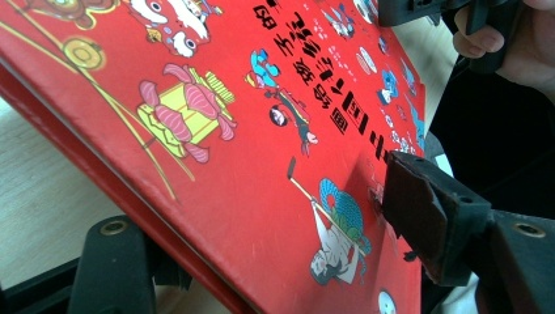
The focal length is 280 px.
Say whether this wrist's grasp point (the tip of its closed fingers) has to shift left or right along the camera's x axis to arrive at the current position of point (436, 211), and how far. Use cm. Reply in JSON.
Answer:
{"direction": "right", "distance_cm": 3.1}

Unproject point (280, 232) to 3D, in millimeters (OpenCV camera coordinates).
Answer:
(1, 19, 70)

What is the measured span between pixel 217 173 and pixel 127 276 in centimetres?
2.6

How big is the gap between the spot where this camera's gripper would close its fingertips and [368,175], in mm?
26

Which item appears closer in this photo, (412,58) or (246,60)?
(246,60)

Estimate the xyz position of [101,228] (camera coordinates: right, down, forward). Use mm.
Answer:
(-41, 17, 67)

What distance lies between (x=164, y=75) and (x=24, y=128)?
6.8cm

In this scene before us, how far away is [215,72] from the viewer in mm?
74

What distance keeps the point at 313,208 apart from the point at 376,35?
17.5cm

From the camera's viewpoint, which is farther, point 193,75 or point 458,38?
point 458,38

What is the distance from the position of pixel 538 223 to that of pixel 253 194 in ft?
0.21

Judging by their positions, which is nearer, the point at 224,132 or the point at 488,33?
the point at 224,132

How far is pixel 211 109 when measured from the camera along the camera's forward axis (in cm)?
6.8

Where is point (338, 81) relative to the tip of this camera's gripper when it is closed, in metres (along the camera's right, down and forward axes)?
(0.018, -0.041, 0.017)

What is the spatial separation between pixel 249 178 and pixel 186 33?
0.132 ft

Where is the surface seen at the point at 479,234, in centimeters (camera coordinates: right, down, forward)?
(4.9, 1.9, 6.7)

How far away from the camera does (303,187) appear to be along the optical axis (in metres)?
0.08

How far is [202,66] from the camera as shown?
0.07 m

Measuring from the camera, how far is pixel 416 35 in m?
0.30

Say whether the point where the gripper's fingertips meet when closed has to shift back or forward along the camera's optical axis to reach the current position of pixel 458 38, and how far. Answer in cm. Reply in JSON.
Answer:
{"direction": "forward", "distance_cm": 10.7}

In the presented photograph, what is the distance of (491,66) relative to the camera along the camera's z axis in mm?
218

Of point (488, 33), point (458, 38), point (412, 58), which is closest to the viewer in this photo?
point (488, 33)

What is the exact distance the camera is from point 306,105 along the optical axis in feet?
0.32

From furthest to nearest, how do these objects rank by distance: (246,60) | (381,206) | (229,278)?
1. (381,206)
2. (246,60)
3. (229,278)

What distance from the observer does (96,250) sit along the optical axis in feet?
0.20

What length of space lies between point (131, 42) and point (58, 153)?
63mm

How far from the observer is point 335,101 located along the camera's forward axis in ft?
0.39
